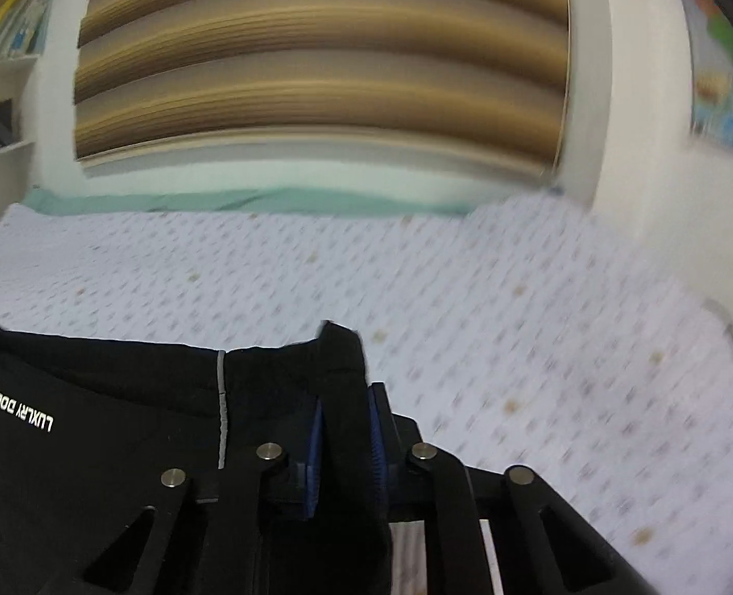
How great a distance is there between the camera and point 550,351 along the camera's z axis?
1.182 ft

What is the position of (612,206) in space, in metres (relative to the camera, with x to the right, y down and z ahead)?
(0.555, -0.208, 0.531)

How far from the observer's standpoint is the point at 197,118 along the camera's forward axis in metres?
0.625

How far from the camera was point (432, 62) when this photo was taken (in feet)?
1.859

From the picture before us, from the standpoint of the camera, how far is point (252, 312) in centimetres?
43.4

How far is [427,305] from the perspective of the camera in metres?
0.463

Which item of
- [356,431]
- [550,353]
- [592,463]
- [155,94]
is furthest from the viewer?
[155,94]

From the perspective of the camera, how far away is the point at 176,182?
734 millimetres

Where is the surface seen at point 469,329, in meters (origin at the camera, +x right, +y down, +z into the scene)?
(0.142, 0.043, 0.420)

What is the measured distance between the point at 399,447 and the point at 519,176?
0.831 meters

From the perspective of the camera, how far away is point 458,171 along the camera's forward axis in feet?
2.406

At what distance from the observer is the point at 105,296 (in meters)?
0.413

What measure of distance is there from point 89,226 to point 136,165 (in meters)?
0.231

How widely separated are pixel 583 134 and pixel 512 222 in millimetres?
331

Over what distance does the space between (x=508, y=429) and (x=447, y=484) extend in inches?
10.76

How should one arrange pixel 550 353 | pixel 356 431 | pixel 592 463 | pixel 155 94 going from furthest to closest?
pixel 155 94
pixel 550 353
pixel 592 463
pixel 356 431

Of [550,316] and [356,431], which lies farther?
[550,316]

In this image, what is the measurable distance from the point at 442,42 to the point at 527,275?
0.559 meters

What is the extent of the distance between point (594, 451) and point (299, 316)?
1.342 feet

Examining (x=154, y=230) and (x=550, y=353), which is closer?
(x=550, y=353)

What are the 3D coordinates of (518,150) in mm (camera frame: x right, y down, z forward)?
(378, -362, 657)

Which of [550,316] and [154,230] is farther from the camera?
[154,230]

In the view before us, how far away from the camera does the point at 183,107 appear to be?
604 mm
